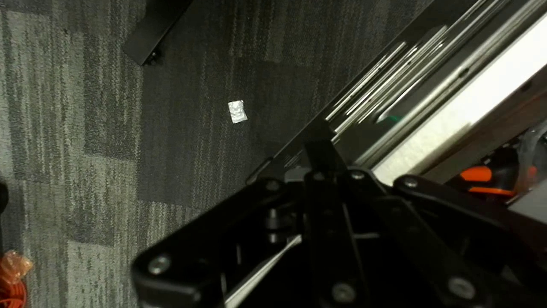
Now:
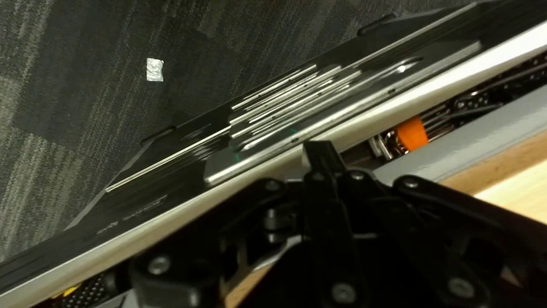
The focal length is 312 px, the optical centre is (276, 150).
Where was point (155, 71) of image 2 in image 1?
[238, 112]
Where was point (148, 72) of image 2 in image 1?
[232, 115]
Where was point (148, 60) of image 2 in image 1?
[230, 104]
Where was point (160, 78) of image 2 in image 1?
[244, 117]
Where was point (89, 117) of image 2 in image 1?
[194, 173]
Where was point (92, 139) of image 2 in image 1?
[201, 192]
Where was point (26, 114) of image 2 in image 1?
[145, 185]
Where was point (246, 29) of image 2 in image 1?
[311, 41]
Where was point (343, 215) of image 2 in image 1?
on the gripper
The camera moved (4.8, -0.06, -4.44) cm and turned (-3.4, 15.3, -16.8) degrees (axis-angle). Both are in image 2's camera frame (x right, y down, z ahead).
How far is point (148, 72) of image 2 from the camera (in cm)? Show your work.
Same point in image 1: (232, 115)
Lens distortion: small
With the camera's turn undone = (232, 115) rotated by (3.4, -15.3, 16.8) degrees = (158, 68)
Disparity in x = 158 - 148 = 10 px
Pixels from centre = 158 - 276 = -118 px
Depth = (focal length * move right - pixels from centre * move ahead) / disparity = (312 * 4.8 - (-118) * (-4.44)) / 10 = (1497.6 - 523.92) / 10 = 973.68 / 10 = 97.4 cm
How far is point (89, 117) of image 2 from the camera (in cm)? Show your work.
Same point in image 1: (194, 173)
Lens distortion: small
With the camera's turn undone = (194, 173) rotated by (3.4, -15.3, 16.8) degrees = (96, 115)
Disparity in x = 96 - 89 = 7 px, too small to triangulate
Depth by eye ≈ 97.9 cm
